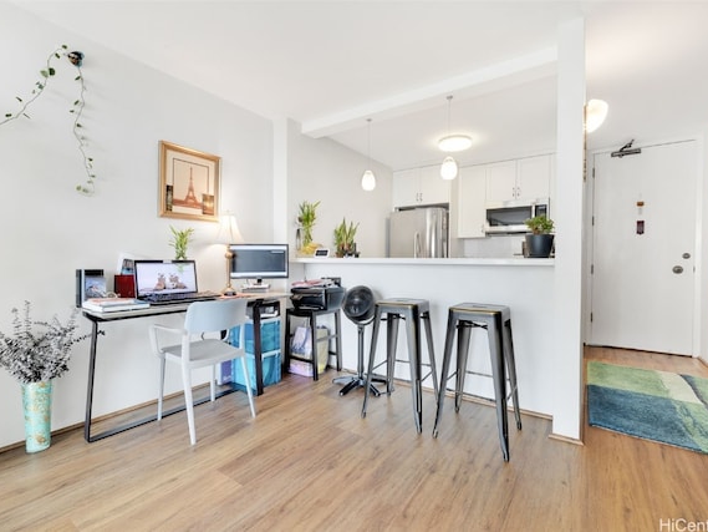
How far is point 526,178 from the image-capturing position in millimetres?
4415

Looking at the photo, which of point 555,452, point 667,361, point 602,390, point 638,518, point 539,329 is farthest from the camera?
point 667,361

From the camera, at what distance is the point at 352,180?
4.48m

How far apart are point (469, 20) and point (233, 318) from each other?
2.34 metres

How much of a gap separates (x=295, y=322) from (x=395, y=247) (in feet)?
7.11

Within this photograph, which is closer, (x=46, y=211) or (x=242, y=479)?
(x=242, y=479)

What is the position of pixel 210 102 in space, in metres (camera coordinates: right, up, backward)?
(-1.23, 1.40, -2.98)

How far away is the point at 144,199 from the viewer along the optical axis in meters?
2.56

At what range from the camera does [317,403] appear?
2564 mm

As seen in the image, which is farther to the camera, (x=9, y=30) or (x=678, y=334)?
(x=678, y=334)

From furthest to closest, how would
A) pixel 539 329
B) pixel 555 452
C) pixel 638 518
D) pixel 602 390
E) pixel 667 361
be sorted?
pixel 667 361 > pixel 602 390 > pixel 539 329 > pixel 555 452 > pixel 638 518

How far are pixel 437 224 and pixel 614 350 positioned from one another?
260cm

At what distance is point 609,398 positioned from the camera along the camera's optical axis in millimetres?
2580

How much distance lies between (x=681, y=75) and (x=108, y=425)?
4.79 m

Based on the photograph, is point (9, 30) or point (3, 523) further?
point (9, 30)

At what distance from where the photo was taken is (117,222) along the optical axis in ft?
7.91

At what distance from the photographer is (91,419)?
226cm

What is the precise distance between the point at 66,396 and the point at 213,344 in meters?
0.89

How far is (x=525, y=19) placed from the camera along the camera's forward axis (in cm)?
199

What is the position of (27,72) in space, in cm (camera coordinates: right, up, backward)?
(-188, 112, -203)

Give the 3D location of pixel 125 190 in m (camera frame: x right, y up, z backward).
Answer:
(-1.61, 0.53, -2.45)

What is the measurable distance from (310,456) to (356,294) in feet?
3.94

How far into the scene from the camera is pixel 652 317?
12.7 ft
